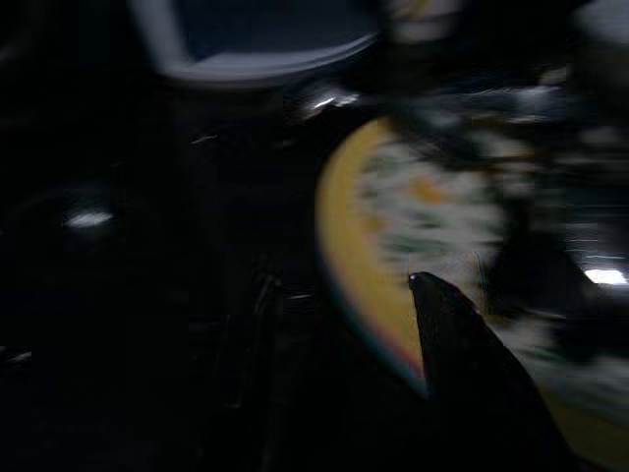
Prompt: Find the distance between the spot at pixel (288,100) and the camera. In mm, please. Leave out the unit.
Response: 306

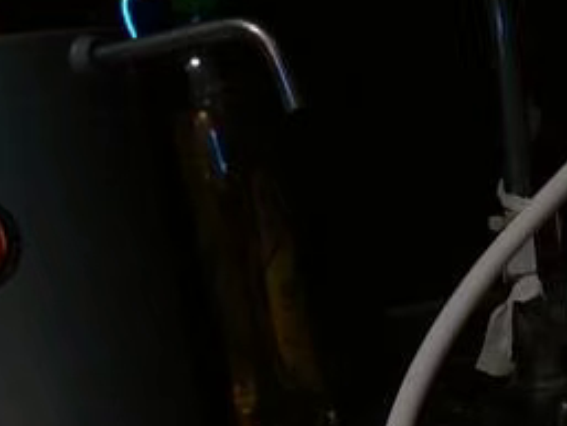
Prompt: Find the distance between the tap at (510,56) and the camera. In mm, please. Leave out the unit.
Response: 461

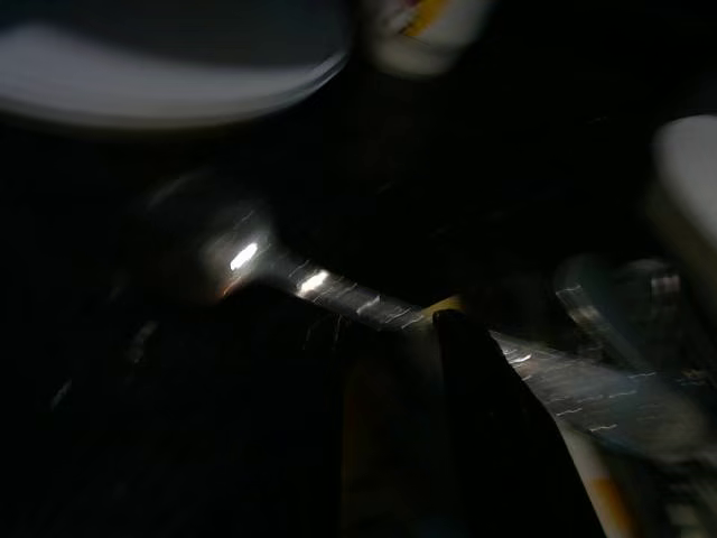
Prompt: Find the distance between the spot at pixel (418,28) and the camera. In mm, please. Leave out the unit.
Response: 258

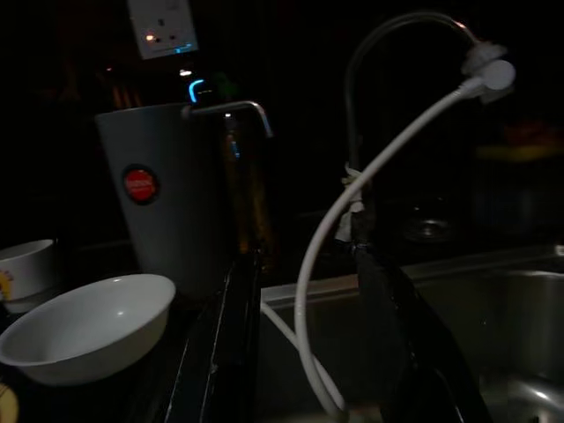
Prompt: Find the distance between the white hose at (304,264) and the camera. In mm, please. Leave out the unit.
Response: 365

